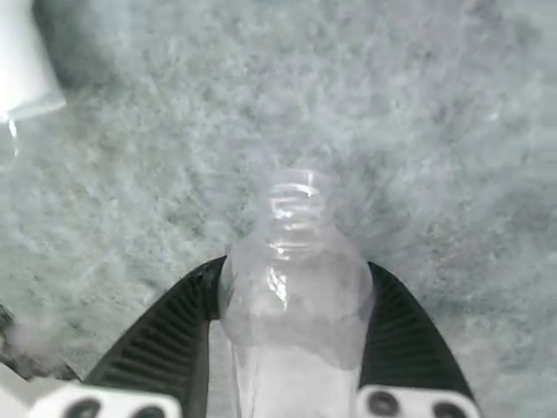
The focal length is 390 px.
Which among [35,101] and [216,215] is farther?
[216,215]

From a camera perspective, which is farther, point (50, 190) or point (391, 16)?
point (50, 190)

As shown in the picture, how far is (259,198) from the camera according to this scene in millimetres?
115

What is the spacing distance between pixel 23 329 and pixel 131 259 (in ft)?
0.28

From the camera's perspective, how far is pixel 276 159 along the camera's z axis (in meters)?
0.11

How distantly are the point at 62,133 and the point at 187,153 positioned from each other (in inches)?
1.57

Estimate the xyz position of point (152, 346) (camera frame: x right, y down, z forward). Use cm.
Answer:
(-3.1, 3.2, 9.2)

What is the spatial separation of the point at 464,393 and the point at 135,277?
11.5 centimetres

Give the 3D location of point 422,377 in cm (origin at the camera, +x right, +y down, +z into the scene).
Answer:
(2.9, 3.6, 8.4)

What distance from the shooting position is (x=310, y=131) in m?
0.10

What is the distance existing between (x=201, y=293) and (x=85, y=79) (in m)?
0.07

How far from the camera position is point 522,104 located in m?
0.09

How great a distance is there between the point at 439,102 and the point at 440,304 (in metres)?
0.07

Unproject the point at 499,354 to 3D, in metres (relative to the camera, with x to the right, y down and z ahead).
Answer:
(0.071, 0.048, 0.131)

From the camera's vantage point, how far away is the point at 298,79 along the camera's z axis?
9.8 cm

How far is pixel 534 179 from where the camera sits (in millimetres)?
99

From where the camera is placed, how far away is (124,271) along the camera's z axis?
0.15m

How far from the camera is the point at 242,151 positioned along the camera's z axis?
11.1 centimetres

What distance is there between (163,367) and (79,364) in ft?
0.42

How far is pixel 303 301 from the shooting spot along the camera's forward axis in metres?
0.11
